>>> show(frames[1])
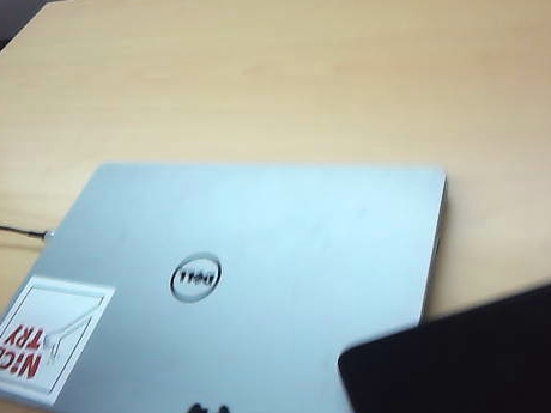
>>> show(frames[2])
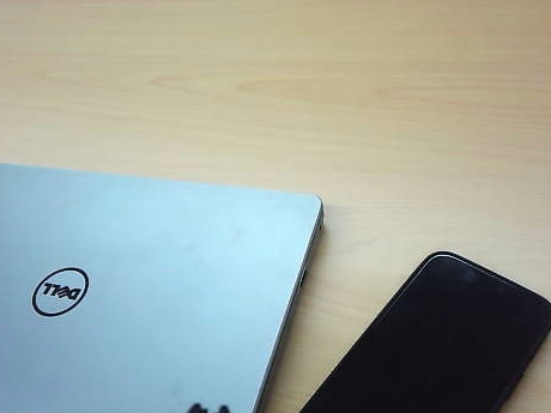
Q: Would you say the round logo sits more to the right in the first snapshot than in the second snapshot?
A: Yes
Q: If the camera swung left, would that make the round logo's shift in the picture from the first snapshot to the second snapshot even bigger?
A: No
